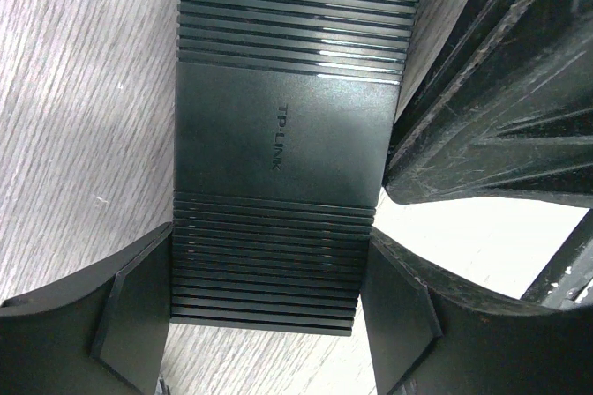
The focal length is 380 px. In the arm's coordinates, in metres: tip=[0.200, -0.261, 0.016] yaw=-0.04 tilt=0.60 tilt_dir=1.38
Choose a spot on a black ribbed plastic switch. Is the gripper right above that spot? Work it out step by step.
Black ribbed plastic switch: at (295, 37)
Going straight down, the gripper lands at: (264, 230)
Gap right in the image ≈ 0.007 m
Gap up in the image ≈ 0.069 m
Image right, in the arm's axes = (cos(yaw), sin(yaw)) = (cos(-0.04), sin(-0.04)) = (0.999, -0.040)
Image up, in the arm's axes = (-sin(yaw), cos(yaw)) = (0.040, 0.999)
Move = gap right × image right + gap up × image up = 0.007 × (0.999, -0.040) + 0.069 × (0.040, 0.999) = (0.010, 0.069) m
New position = tip + move = (0.200, -0.261) + (0.010, 0.069) = (0.210, -0.192) m
Length of the move = √(0.010² + 0.069²) = 0.070 m
Lined up (within 0.02 m)? 0.070 ≥ 0.02, so no
